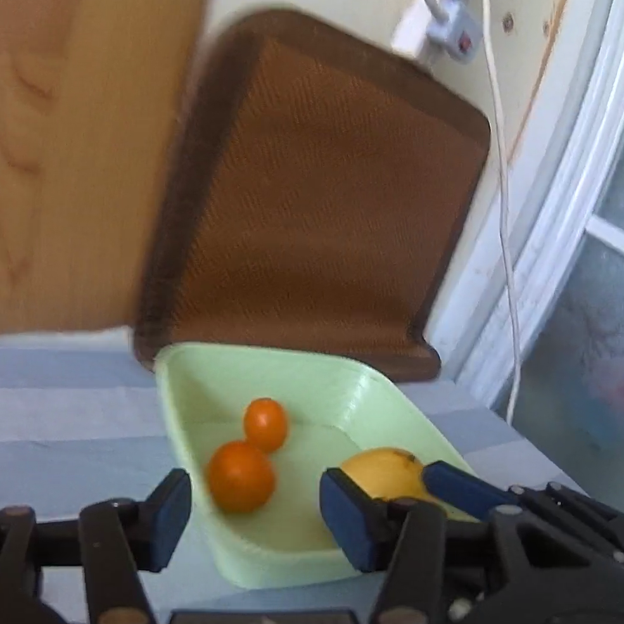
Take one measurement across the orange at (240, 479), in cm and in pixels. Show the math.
Actual size ≈ 3.9 cm
Edges: (223, 444), (255, 508)
Apparent size = √((255 - 223)² + (508 - 444)²) = 72 px
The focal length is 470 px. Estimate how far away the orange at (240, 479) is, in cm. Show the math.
Distance = focal length × actual size / apparent size = 470 × 3.9 / 72 = 25.5 cm
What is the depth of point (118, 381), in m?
0.34
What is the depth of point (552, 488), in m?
0.19
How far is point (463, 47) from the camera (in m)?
0.31
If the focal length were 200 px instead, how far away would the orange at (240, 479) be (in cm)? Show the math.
Distance = focal length × actual size / apparent size = 200 × 3.9 / 72 = 10.8 cm
